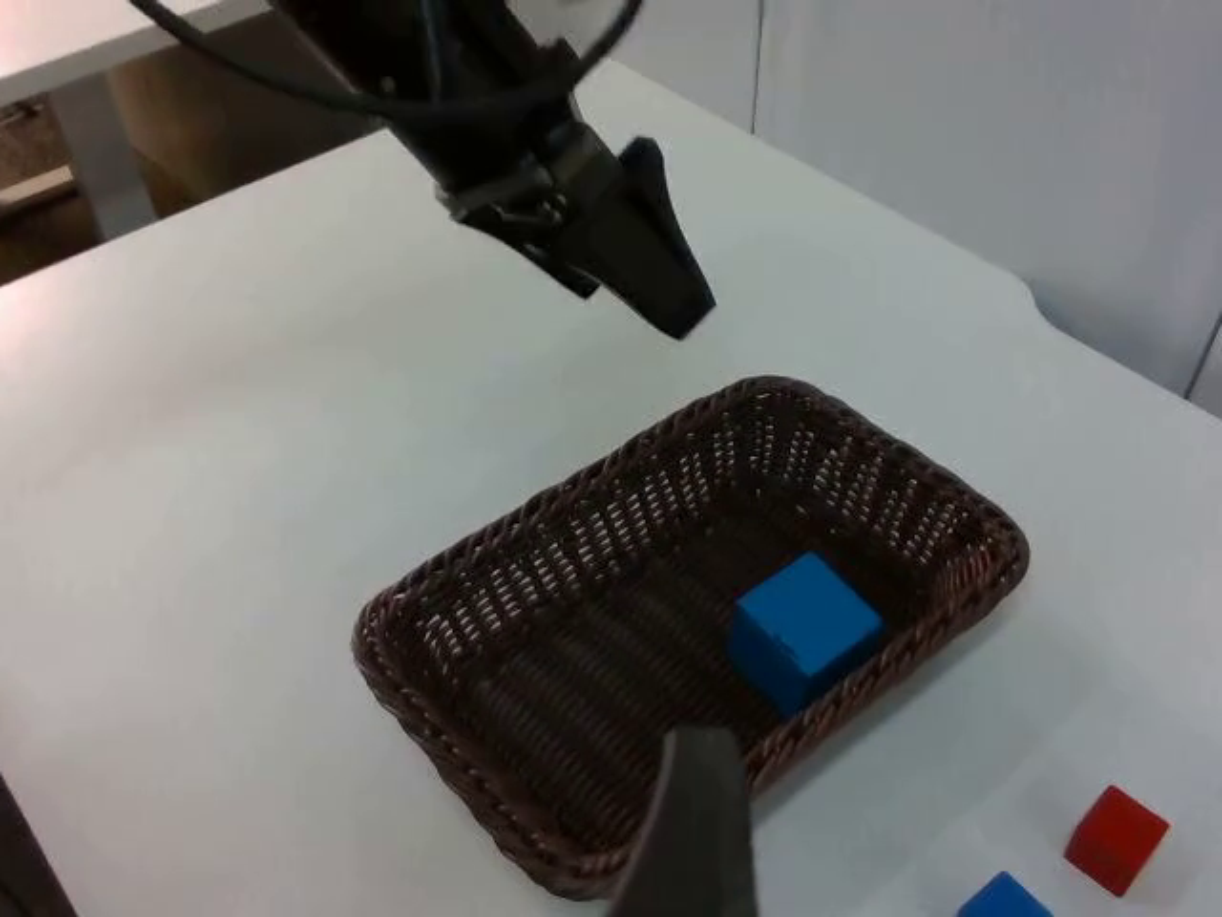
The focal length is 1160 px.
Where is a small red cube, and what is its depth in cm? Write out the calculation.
Position in the image: (1117, 835)
Edges: (1090, 876), (1139, 805)
Span in pixels = √((1139 - 1090)² + (876 - 805)²) = 86 px
Actual span ≈ 3.8 cm
Distance = focal length · actual span / span in pixels = 1160 · 3.8 / 86 = 51.3 cm
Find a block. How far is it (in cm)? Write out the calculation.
Position in the image: (804, 629)
Edges: (744, 675), (850, 590)
Span in pixels = √((850 - 744)² + (675 - 590)²) = 136 px
Actual span ≈ 6.8 cm
Distance = focal length · actual span / span in pixels = 1160 · 6.8 / 136 = 58.0 cm
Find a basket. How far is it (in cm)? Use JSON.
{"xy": [541, 654], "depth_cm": 59.8}
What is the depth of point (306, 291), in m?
0.852
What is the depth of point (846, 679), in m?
0.515
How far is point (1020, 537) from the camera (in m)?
0.568
